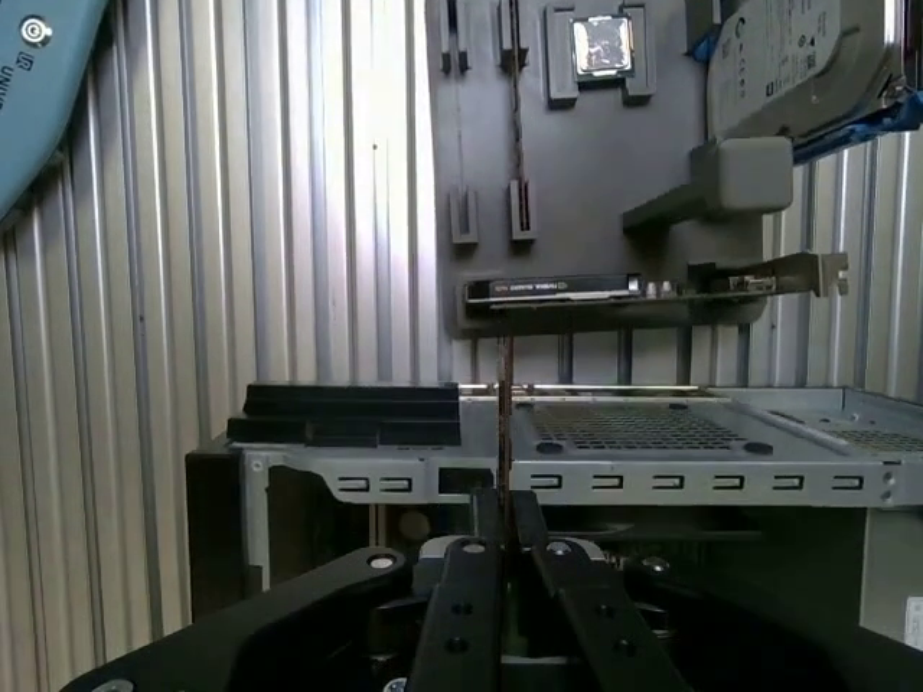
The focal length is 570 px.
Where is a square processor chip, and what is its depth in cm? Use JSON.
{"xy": [603, 35], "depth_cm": 33.8}
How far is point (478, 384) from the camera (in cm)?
37.3
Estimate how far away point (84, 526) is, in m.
0.380
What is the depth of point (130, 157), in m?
0.360
